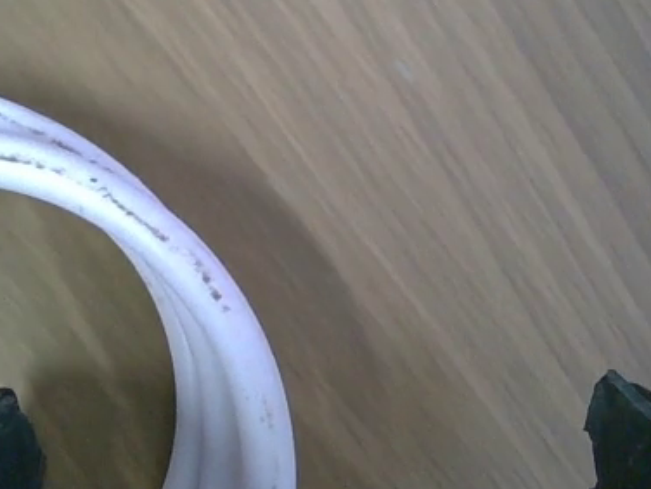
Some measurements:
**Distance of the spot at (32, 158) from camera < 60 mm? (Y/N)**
N.

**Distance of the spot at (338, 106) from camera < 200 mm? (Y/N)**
Y.

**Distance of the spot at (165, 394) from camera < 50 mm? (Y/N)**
N.

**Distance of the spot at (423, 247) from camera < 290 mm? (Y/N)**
Y.

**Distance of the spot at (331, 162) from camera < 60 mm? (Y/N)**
N.

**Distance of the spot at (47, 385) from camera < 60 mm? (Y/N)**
N.

